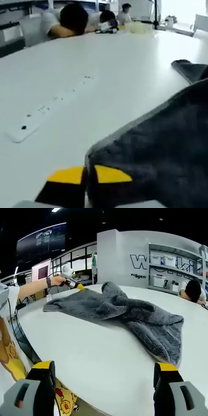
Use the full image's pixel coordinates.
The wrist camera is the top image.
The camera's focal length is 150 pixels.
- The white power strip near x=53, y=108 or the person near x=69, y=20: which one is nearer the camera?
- The white power strip.
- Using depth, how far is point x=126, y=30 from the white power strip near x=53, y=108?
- ~120.1 centimeters.
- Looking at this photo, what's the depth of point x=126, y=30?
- ~124.8 centimeters.
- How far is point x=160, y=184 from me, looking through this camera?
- ~14.6 centimeters.
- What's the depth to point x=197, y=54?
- ~77.1 centimeters.
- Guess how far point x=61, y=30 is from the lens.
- ~99.1 centimeters.
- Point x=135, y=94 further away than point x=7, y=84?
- Nope.
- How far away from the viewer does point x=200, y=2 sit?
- ~386.8 centimeters.
